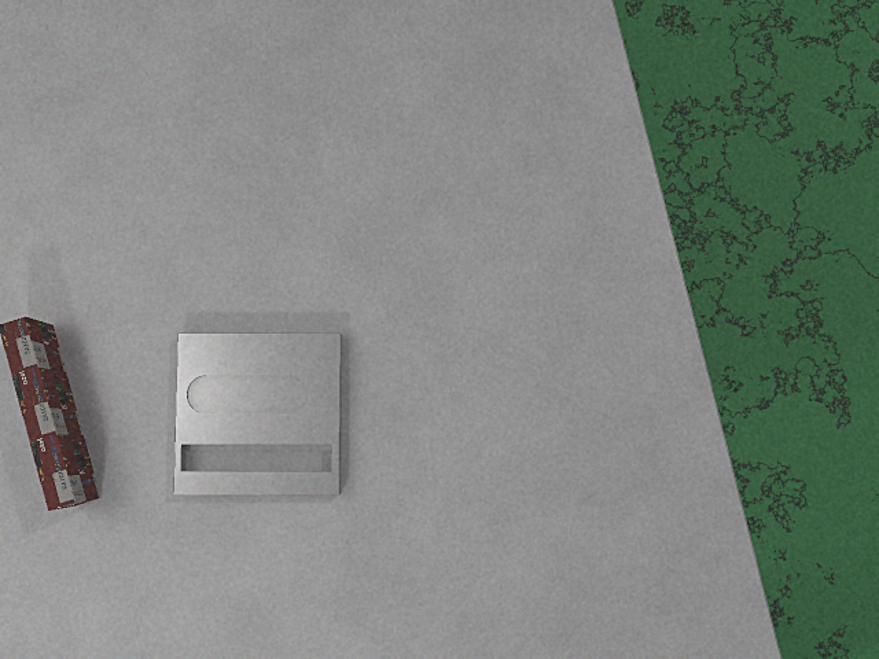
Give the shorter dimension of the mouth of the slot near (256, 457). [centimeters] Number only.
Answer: 2.4
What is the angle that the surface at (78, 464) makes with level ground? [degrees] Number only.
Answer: 90
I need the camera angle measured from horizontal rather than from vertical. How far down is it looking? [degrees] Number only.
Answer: 84
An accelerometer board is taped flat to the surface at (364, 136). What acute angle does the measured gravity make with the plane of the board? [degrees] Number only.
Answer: 90
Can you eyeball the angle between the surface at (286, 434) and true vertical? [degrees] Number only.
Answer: 90
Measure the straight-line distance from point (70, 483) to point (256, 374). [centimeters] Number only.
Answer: 17.7
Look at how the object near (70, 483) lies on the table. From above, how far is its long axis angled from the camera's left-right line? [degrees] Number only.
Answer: 73
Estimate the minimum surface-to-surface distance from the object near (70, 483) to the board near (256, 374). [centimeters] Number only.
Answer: 6.9
